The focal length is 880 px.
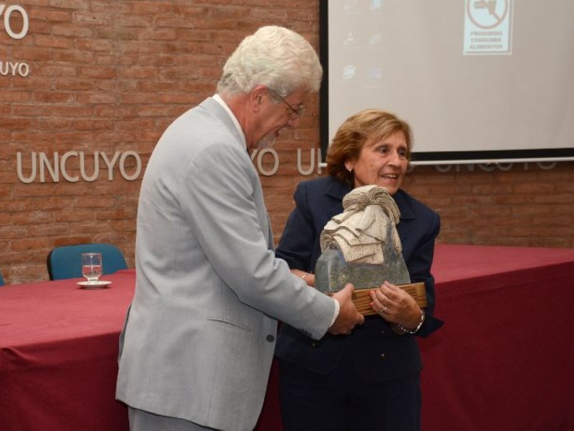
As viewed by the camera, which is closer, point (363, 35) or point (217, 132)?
point (217, 132)

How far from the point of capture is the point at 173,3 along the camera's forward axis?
580cm

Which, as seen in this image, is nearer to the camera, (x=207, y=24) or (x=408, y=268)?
(x=408, y=268)

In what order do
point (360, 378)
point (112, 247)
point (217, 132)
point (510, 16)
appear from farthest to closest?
point (510, 16), point (112, 247), point (360, 378), point (217, 132)

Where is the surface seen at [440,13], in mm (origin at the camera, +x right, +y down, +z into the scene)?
(1106, -1458, 6369)

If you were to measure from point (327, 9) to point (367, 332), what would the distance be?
4.29m

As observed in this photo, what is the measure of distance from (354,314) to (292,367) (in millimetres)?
275

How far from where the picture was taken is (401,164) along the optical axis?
237 cm

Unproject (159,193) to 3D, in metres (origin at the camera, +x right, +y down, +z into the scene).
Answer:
(-0.27, -0.05, 1.86)

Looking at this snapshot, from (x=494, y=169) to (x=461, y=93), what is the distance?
2.21 feet

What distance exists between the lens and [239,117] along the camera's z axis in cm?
197

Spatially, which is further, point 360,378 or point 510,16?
point 510,16

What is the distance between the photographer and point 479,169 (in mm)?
6733

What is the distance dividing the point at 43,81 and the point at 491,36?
3237 millimetres

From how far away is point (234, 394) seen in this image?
1.89 meters

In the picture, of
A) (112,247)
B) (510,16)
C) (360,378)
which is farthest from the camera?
(510,16)

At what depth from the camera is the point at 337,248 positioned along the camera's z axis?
2.23 m

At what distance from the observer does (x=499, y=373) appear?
12.0 feet

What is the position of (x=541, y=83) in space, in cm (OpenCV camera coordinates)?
(191, -99, 662)

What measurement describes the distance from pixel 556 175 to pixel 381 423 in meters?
5.08

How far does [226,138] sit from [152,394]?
1.85ft

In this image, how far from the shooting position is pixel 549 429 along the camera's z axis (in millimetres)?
3963

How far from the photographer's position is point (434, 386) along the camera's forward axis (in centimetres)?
332
